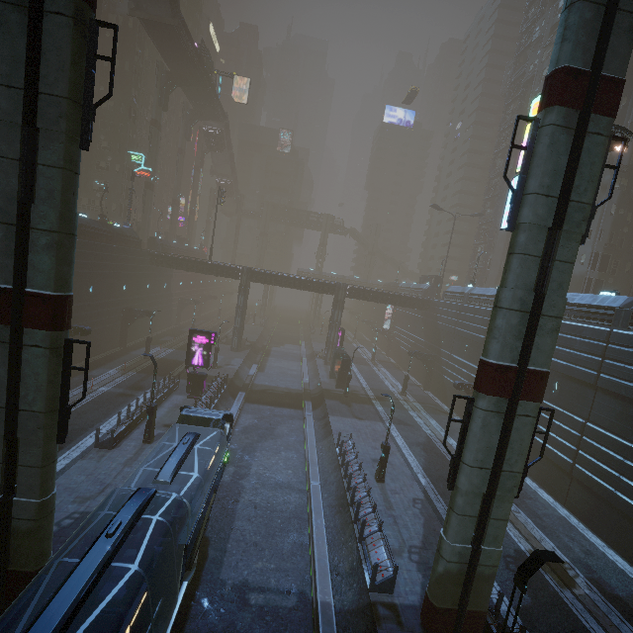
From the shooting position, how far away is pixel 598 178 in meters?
9.72

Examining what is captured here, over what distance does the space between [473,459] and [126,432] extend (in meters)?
20.1

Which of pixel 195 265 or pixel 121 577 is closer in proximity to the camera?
pixel 121 577

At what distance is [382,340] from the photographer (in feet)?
217

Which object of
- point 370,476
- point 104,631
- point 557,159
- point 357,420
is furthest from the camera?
point 357,420

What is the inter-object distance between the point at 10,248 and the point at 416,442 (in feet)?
89.8

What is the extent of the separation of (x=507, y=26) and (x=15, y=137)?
319 ft

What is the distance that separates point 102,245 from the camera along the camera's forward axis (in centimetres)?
3189

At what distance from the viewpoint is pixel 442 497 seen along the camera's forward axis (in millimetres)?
19641

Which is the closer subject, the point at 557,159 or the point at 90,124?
the point at 90,124

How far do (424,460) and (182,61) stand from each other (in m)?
56.5

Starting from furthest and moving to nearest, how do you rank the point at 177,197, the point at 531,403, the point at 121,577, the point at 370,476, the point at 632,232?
the point at 177,197, the point at 632,232, the point at 370,476, the point at 531,403, the point at 121,577

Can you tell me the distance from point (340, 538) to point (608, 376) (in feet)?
60.3

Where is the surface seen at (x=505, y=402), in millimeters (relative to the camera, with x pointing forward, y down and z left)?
(10461, 2828, -6260)

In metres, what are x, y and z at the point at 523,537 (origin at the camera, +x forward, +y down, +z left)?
(17.31, 12.09, -11.33)

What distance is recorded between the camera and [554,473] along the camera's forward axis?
21844 millimetres

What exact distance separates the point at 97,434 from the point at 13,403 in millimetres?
10882

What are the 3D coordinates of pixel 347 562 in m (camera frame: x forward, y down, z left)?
(14.63, 11.36, -1.44)

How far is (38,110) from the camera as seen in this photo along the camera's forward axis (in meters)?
8.55

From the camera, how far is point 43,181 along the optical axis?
883 cm

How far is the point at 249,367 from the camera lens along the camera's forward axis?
41.9 metres

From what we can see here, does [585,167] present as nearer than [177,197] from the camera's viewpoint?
Yes

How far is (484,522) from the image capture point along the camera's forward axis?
429 inches
